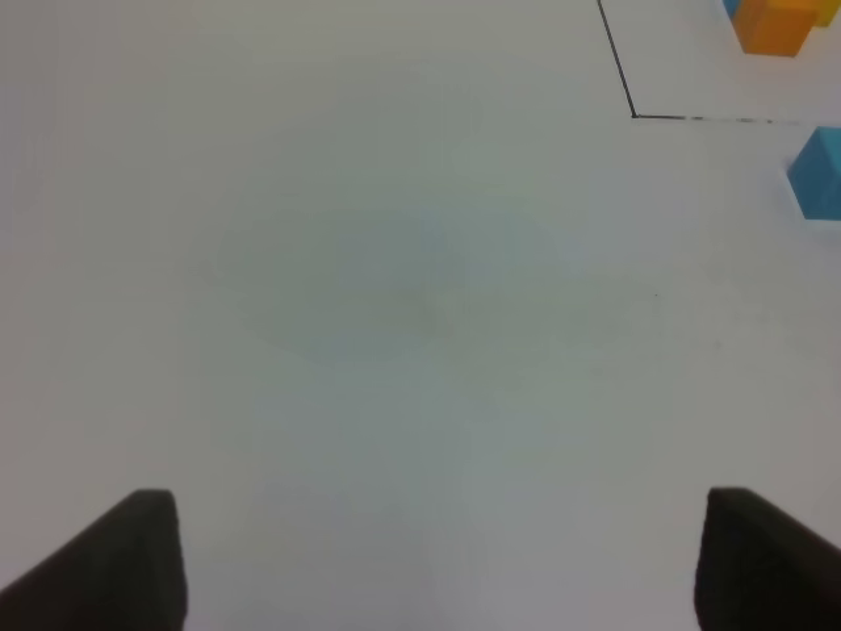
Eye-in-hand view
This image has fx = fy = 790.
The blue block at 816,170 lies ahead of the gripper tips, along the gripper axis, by 37 cm.
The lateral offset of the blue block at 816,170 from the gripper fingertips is 23 cm to the right.
